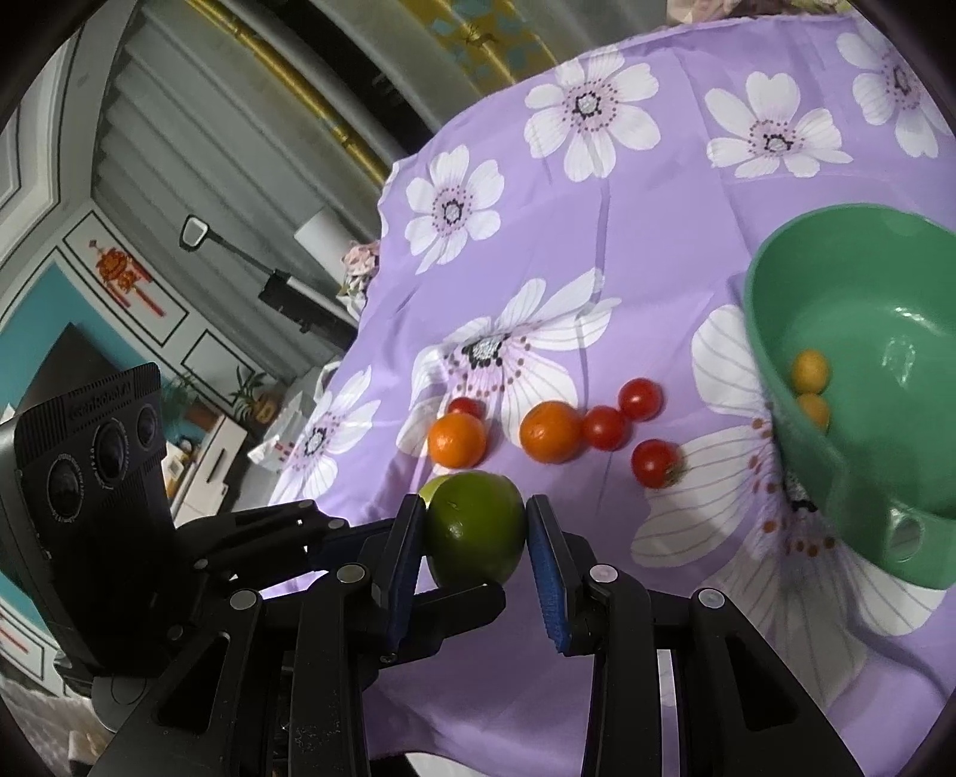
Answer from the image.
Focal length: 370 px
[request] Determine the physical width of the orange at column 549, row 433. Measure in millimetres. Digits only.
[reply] 41
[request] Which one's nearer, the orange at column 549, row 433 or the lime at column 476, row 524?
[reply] lime
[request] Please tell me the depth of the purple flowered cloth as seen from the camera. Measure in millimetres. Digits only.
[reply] 419
